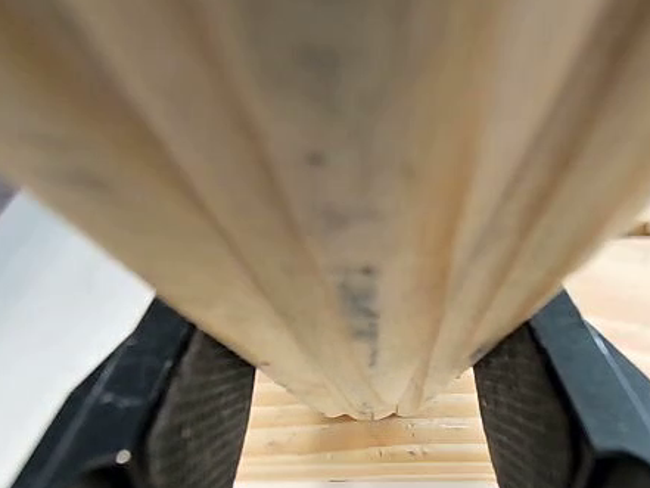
<question>Please report the distance between the lens and point (230,319).
a) 64 mm
b) 34 mm</question>
<answer>a) 64 mm</answer>
<question>Measure the straight-line distance from point (111,74) to point (171,33). Roughly is fine.</question>
<answer>7 mm</answer>
<question>depth check: point (171,33) vs point (179,328), which is farther
a) point (171,33)
b) point (179,328)</question>
<answer>b) point (179,328)</answer>
<question>What is the depth value of point (111,74)?
a) 23 mm
b) 112 mm
c) 67 mm
d) 39 mm</question>
<answer>d) 39 mm</answer>
